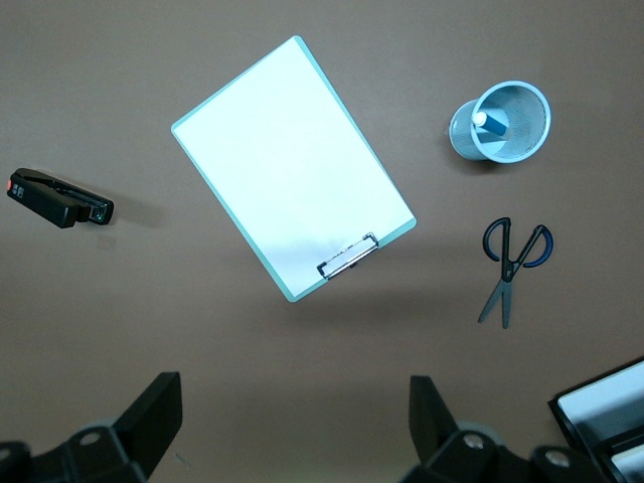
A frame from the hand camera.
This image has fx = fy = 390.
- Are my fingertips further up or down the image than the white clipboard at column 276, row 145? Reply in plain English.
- In the image, the fingertips appear further down.
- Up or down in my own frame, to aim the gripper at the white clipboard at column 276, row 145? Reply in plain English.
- In the end effector's frame, the vertical direction toward the white clipboard at column 276, row 145 is up.
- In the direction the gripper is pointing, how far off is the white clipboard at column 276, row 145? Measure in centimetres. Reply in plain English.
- The remaining forward travel before the fingers are even with the white clipboard at column 276, row 145 is 40.4 cm.
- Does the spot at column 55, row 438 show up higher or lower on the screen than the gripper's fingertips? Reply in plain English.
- In the photo, the spot at column 55, row 438 appears lower than the gripper's fingertips.
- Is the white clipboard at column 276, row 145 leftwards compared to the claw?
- yes
